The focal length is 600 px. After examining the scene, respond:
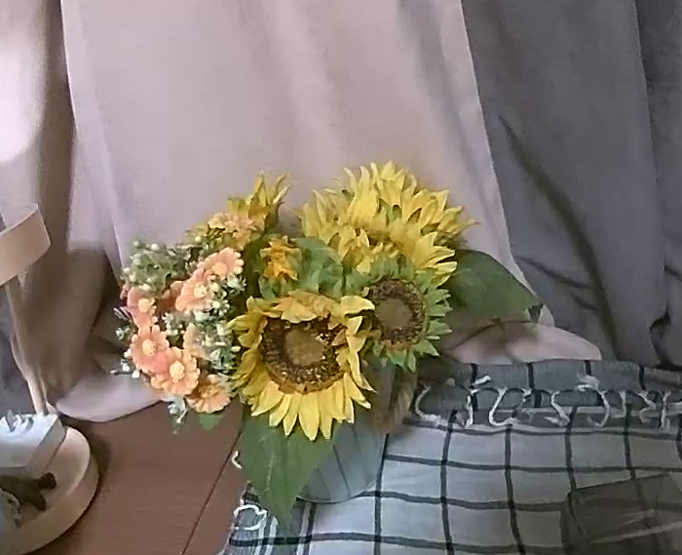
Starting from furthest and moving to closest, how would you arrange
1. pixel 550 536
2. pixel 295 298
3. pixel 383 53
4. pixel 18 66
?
pixel 18 66, pixel 383 53, pixel 550 536, pixel 295 298

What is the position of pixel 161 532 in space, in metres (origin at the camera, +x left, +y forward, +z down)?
(0.173, 0.504, 0.226)

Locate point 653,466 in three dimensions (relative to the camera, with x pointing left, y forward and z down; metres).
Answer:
(-0.305, 0.507, 0.173)

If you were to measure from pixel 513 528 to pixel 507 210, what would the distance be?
1.073 feet

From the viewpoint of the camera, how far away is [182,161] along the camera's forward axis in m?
0.536

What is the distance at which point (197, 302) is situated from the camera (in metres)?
0.373

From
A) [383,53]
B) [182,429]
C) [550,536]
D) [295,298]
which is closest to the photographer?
[295,298]

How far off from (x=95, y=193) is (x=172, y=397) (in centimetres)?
38.4

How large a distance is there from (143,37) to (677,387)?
0.636 m

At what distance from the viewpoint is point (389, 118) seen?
1.705 ft

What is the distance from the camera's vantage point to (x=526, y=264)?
0.644m

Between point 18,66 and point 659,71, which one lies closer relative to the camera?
point 659,71

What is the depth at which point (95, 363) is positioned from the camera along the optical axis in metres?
0.722

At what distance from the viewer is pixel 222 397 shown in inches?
14.74

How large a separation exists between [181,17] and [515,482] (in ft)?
1.701

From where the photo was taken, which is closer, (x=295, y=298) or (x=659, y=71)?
(x=295, y=298)

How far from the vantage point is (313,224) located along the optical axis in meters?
0.415

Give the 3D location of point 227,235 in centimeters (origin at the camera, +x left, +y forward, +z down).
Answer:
(7.6, 40.3, -3.0)

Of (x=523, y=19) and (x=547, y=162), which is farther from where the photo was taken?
(x=547, y=162)

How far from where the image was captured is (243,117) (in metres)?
0.529

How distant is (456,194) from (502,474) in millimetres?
264

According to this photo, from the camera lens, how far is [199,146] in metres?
0.531

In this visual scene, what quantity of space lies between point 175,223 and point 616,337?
1.522ft
